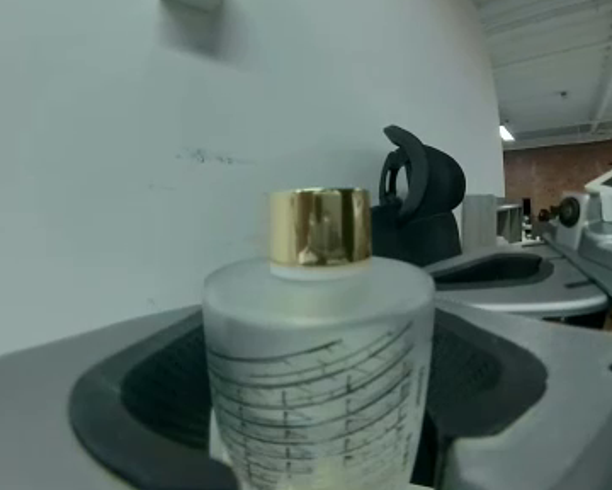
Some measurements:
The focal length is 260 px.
Input: How far is the spot at (240, 128) from me, looking through this camera? Use a full sentence.
Output: The spot at (240, 128) sits 12.5 in from the camera.
Input: Between the spot at (240, 128) and the bottle at (320, 344), what's the distance? Use a full sentence.
Output: Measured point to point, the spot at (240, 128) and the bottle at (320, 344) are 12.8 in apart.
Input: Give me the range from the camera to the spot at (517, 172). Use a full sentence.
Output: Measured from the camera, the spot at (517, 172) is 177.8 in away.
